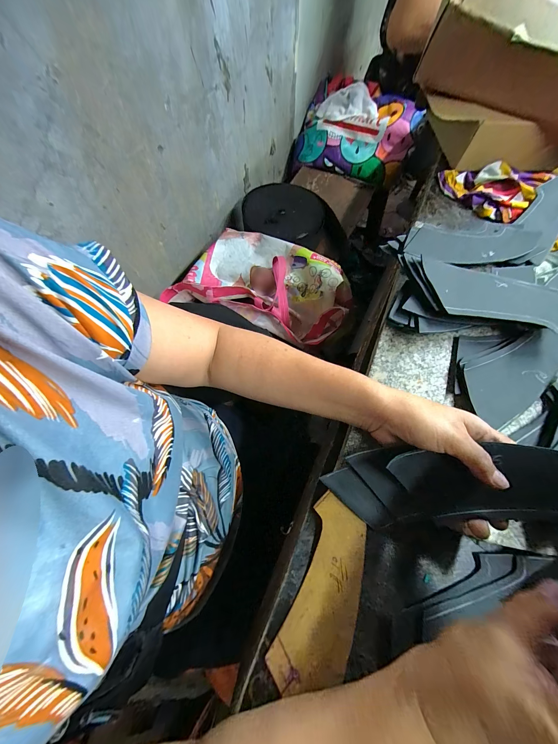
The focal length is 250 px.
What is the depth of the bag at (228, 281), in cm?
57.4
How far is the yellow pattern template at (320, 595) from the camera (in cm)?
23.0
